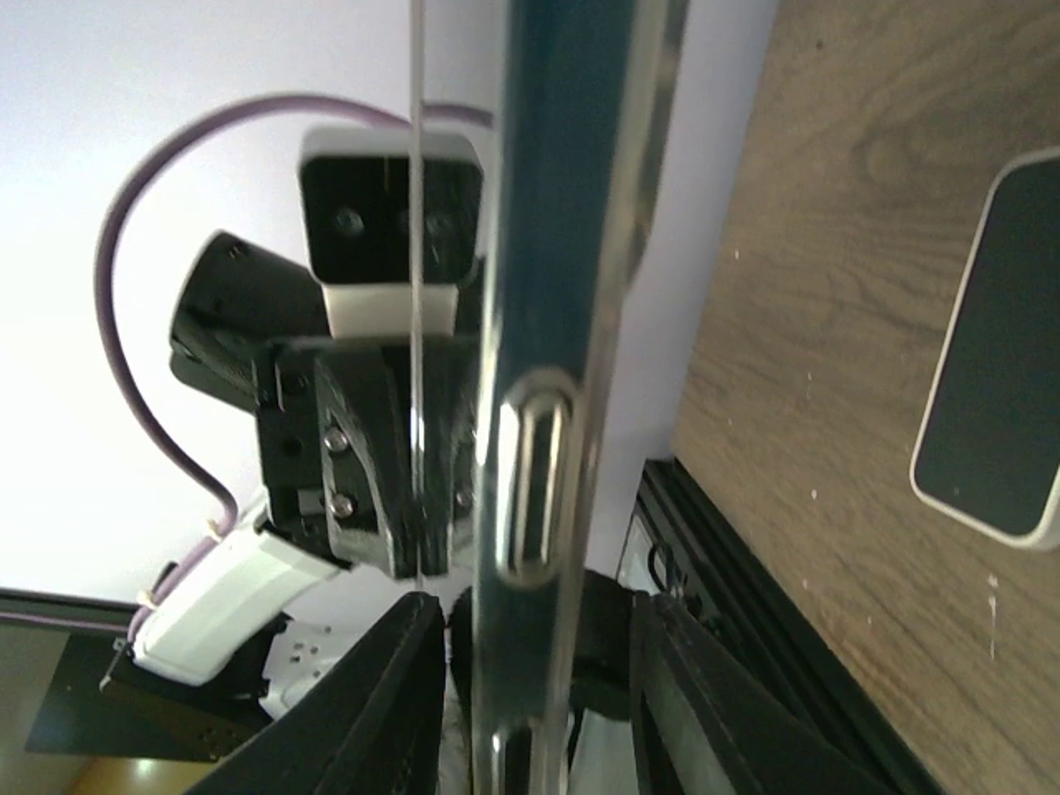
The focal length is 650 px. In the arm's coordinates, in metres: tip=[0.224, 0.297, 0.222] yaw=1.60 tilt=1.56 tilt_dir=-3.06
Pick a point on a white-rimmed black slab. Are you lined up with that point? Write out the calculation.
White-rimmed black slab: at (994, 355)
Spot straight below the gripper: right of the picture
Gap right in the picture: about 0.005 m, after correcting for the viewing angle (in raw pixels, the point is left of the landing spot)
Gap up in the picture: about 0.177 m
Picture right, in the arm's axes = (cos(yaw), sin(yaw)) = (cos(1.60), sin(1.60)) = (-0.029, 1.000)
Picture up, in the arm's axes = (-sin(yaw), cos(yaw)) = (-1.000, -0.029)
Move = gap right * picture right + gap up * picture up = 0.005 * (-0.029, 1.000) + 0.177 * (-1.000, -0.029) = (-0.177, 0.000) m
Goal = tip + move = (0.224, 0.297) + (-0.177, 0.000) = (0.047, 0.297) m
Length of the move = sqrt((-0.177)^2 + 0.000^2) = 0.177 m
Lined up (within 0.02 m)? 0.177 >= 0.02, so no
